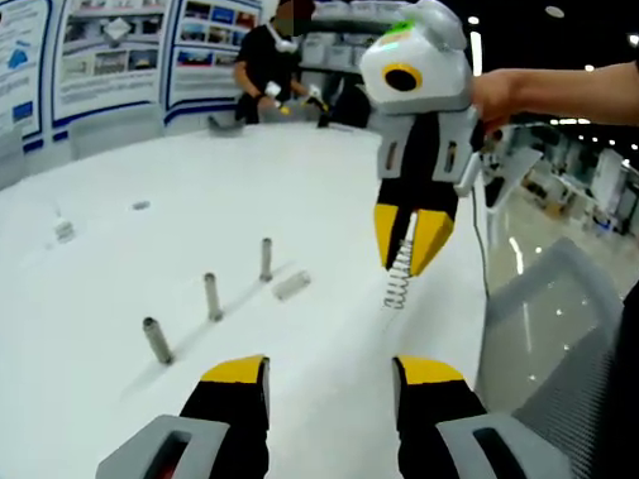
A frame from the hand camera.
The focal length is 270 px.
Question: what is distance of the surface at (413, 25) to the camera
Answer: Approximately 13.1 cm.

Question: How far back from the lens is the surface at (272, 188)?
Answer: Approximately 58.1 cm.

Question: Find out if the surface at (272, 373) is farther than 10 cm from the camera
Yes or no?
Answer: Yes.

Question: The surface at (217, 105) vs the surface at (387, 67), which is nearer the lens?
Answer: The surface at (387, 67).

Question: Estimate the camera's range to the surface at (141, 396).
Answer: Approximately 16.5 cm.

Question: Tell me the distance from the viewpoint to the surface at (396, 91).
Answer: Approximately 16.2 cm.

